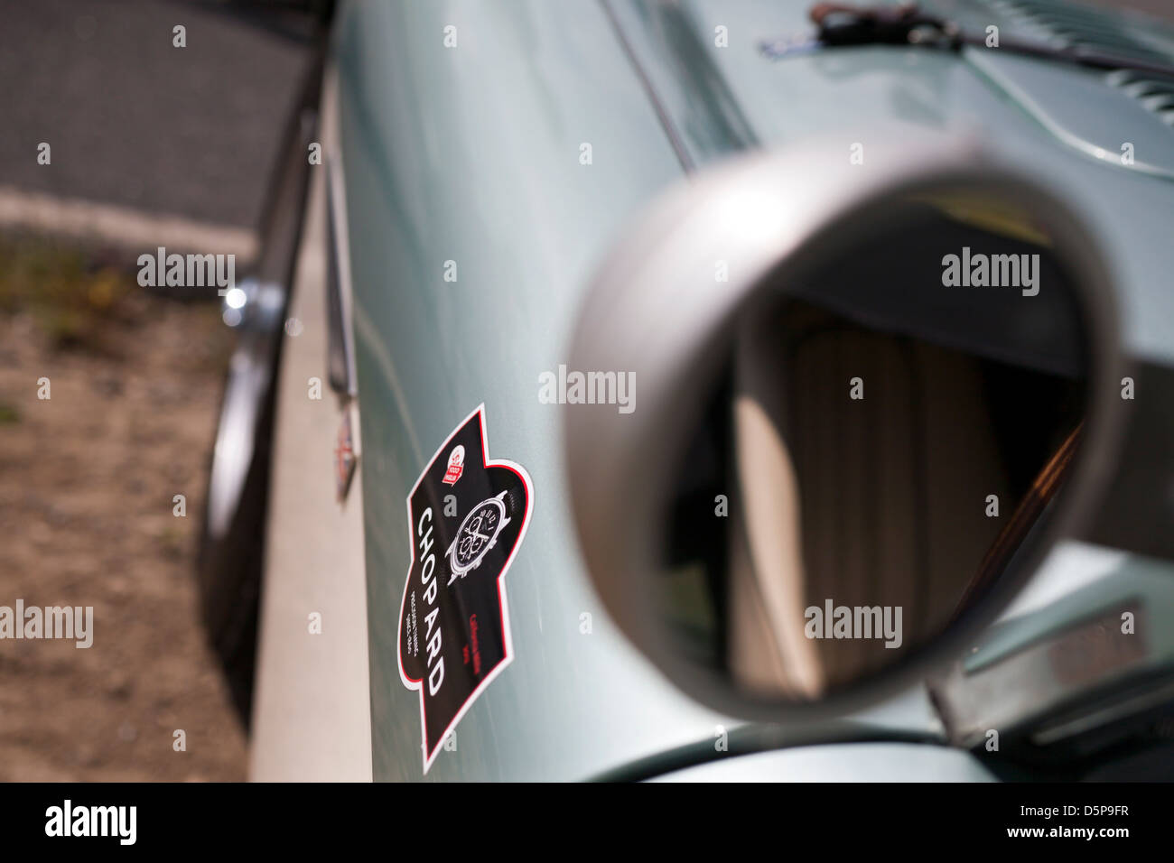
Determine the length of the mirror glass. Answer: 10.5 cm
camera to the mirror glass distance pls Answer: 30.9 cm
